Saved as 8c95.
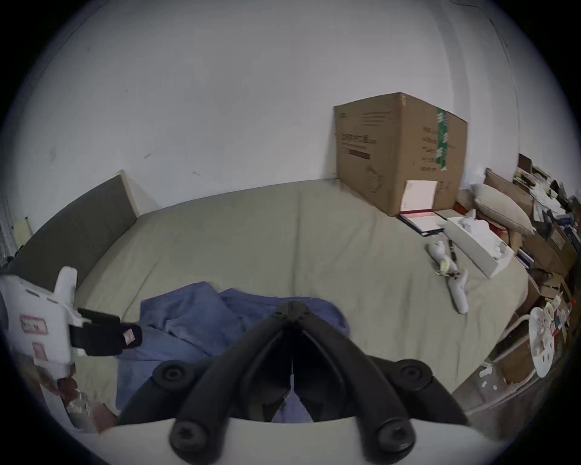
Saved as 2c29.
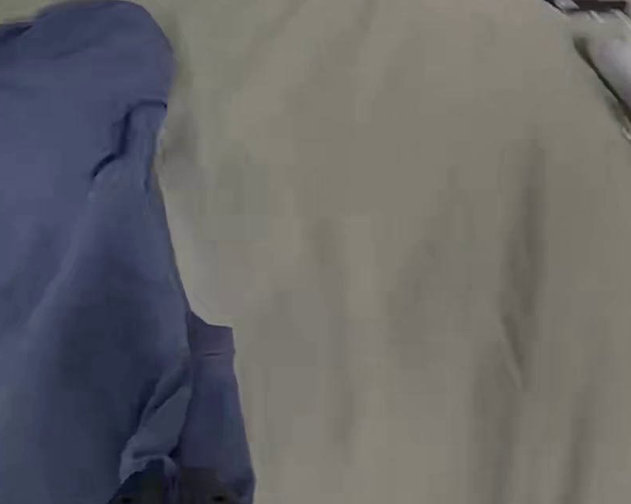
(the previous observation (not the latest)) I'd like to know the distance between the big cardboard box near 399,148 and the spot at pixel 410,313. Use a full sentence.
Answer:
The big cardboard box near 399,148 and the spot at pixel 410,313 are 545 millimeters apart.
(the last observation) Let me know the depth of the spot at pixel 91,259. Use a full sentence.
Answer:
Along the camera's viewing axis, the spot at pixel 91,259 is 194 millimeters out.
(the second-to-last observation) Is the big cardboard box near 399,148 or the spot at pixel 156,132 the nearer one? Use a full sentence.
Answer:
Depth-wise, of the big cardboard box near 399,148 and the spot at pixel 156,132, the nearer is the big cardboard box near 399,148.
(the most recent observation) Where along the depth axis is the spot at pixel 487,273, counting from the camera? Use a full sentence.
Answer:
From the lens, the spot at pixel 487,273 is about 219 millimeters away.
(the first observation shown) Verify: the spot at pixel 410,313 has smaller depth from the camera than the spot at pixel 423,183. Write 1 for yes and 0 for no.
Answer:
1
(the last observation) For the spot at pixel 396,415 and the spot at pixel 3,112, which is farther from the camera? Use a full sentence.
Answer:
From the camera's viewpoint, the farther of the spot at pixel 396,415 and the spot at pixel 3,112 is the spot at pixel 3,112.
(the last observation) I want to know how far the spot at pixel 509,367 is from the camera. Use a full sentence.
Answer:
The spot at pixel 509,367 is at a depth of 194 millimeters.
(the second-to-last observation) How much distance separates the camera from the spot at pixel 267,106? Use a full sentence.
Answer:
Measured from the camera, the spot at pixel 267,106 is 834 millimeters away.
